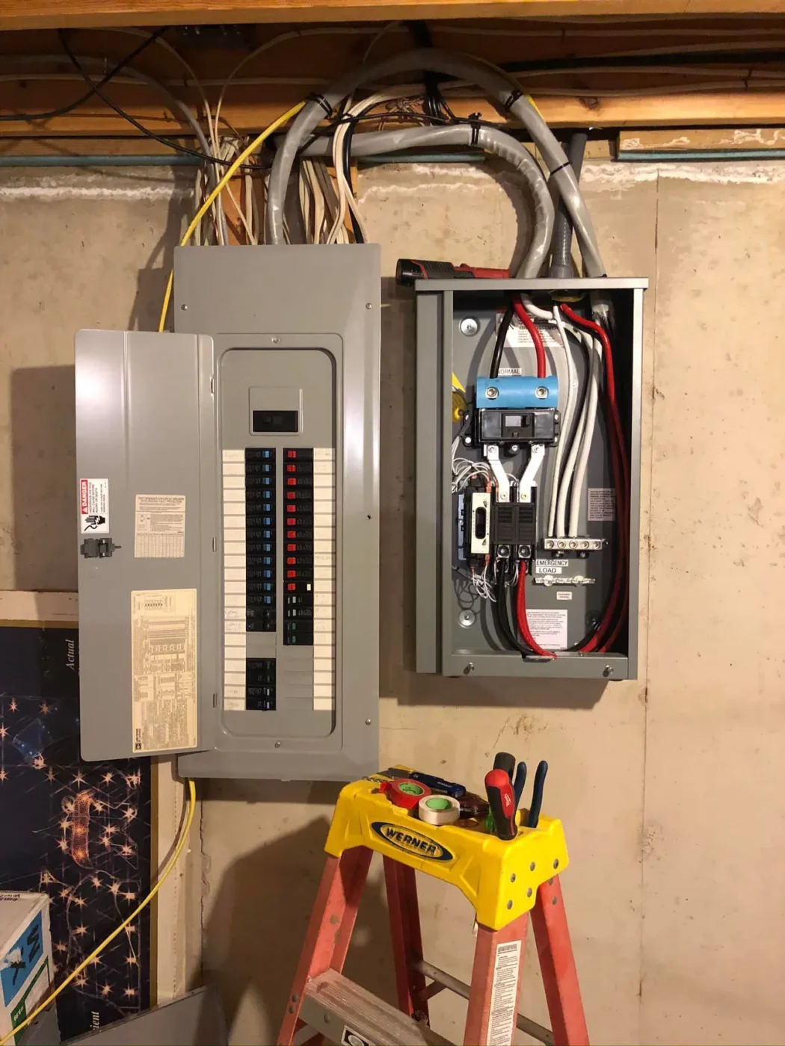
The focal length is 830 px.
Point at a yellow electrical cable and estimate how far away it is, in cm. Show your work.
Location: (220, 190)
Edges: (161, 329), (300, 101)
Size in pixels = √((300 − 161)² + (329 − 101)²) = 267 px
Real size ≈ 50.7 cm
Depth = focal length × real size / size in pixels = 830 × 50.7 / 267 = 157.6 cm
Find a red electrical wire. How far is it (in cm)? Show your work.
Location: (617, 488)
Edges: (599, 324), (614, 638)
Size in pixels = √((614 − 599)² + (638 − 324)²) = 314 px
Real size ≈ 59.3 cm
Depth = focal length × real size / size in pixels = 830 × 59.3 / 314 = 156.7 cm
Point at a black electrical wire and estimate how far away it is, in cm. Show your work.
Location: (136, 122)
Edges: (59, 36), (258, 169)
Size in pixels = √((258 − 59)² + (169 − 36)²) = 239 px
Real size ≈ 45.9 cm
Depth = focal length × real size / size in pixels = 830 × 45.9 / 239 = 159.4 cm
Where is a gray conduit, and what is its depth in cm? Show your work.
Location: (458, 70)
Edges: (295, 117), (568, 161)
Size in pixels = √((568 − 295)² + (161 − 117)²) = 277 px
Real size ≈ 52.4 cm
Depth = focal length × real size / size in pixels = 830 × 52.4 / 277 = 157.0 cm
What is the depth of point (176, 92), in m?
1.658
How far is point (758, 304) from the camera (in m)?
1.644
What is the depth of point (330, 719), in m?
1.552
